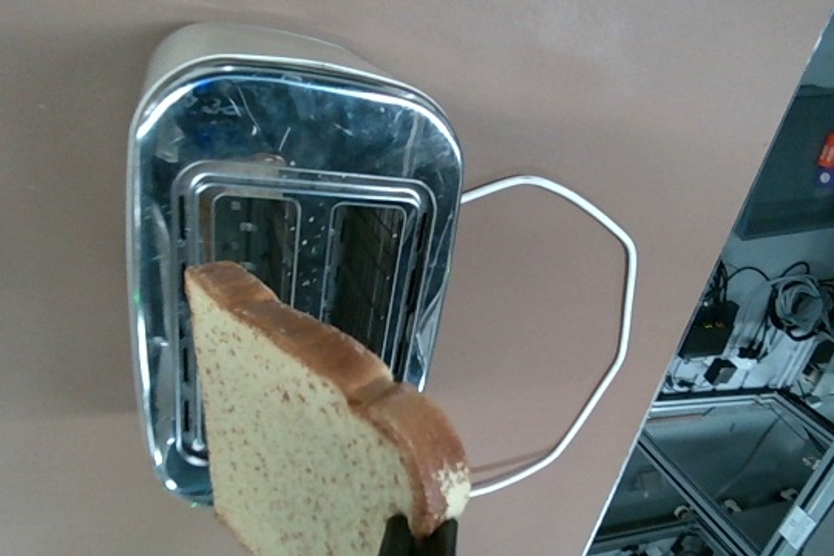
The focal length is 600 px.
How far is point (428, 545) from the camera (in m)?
0.14
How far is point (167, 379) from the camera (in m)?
0.30
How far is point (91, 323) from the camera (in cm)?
43.9
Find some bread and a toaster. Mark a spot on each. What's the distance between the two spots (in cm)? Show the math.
Bread: at (328, 448), depth ≈ 16.8 cm
Toaster: at (283, 159), depth ≈ 26.0 cm
Gap in the image plane ≈ 11.6 cm
Depth gap = 26.0 − 16.8 = 9.2 cm
Total distance = √(gap in the image plane² + depth gap²) = √(11.6² + 9.2²) = 14.8 cm
